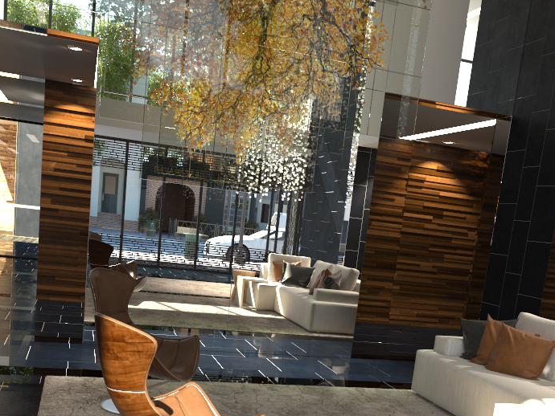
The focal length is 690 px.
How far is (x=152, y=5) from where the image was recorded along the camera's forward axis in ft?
19.5

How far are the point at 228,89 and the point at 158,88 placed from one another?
1.85 ft

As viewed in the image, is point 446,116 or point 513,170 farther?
point 446,116

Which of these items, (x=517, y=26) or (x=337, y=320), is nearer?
(x=337, y=320)

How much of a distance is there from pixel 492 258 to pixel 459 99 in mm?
1743

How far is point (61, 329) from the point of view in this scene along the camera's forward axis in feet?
24.1

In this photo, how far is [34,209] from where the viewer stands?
15.3 metres

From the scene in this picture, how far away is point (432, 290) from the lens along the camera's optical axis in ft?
35.7

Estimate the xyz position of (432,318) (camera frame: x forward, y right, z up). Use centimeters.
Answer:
(1092, 248, -174)

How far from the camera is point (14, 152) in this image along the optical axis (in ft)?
49.7

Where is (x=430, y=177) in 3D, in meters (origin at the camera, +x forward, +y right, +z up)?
(10.86, 2.35, 0.45)

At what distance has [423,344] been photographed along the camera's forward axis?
9027mm

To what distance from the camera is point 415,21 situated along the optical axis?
6.55 m

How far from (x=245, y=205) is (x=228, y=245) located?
43 centimetres

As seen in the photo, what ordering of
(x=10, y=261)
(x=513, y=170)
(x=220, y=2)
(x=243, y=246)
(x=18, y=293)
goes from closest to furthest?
(x=220, y=2)
(x=243, y=246)
(x=513, y=170)
(x=18, y=293)
(x=10, y=261)

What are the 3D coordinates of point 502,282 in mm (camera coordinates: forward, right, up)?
(7519, 2464, -800)

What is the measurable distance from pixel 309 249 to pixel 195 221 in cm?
121

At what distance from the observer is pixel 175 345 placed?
4.84 metres

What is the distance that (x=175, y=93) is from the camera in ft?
19.7

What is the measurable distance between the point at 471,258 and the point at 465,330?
557 cm

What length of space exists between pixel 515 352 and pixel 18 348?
428cm

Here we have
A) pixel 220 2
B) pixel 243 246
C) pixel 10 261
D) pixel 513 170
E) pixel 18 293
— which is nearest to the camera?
pixel 220 2

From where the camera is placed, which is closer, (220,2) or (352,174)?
(220,2)
